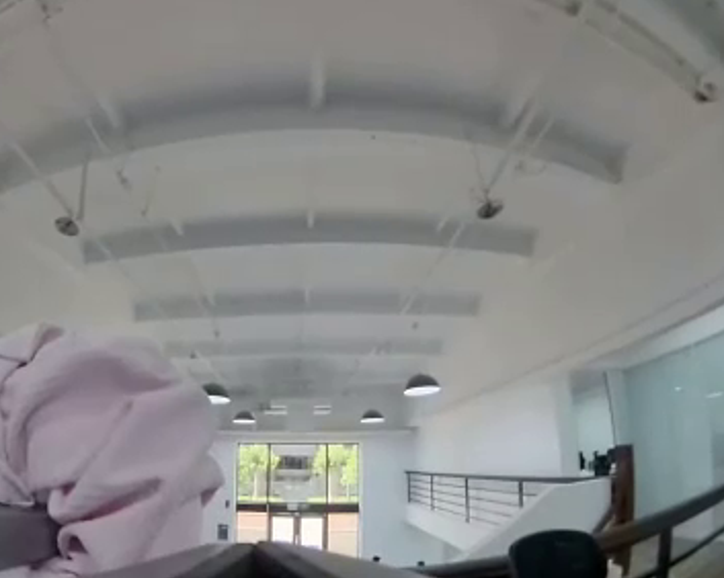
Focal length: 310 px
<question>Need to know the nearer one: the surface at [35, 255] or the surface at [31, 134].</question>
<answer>The surface at [31, 134].</answer>
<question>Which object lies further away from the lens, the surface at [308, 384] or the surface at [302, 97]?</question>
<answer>The surface at [308, 384].</answer>
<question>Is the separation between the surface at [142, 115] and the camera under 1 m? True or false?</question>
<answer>False.</answer>
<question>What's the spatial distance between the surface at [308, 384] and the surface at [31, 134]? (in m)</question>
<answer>5.80 m.</answer>
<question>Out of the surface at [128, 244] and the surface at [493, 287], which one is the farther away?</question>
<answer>The surface at [493, 287].</answer>
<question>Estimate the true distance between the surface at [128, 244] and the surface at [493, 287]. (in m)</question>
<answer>4.82 m.</answer>
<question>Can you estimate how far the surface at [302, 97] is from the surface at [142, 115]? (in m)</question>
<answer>1.13 m.</answer>
